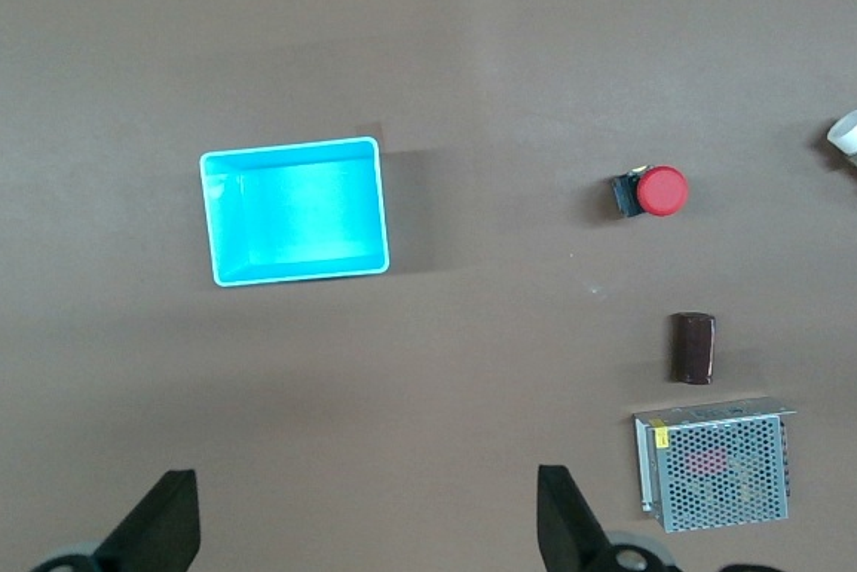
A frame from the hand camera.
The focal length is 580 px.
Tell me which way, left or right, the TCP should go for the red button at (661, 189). Right.
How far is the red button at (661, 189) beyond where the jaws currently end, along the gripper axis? 28.9 cm.
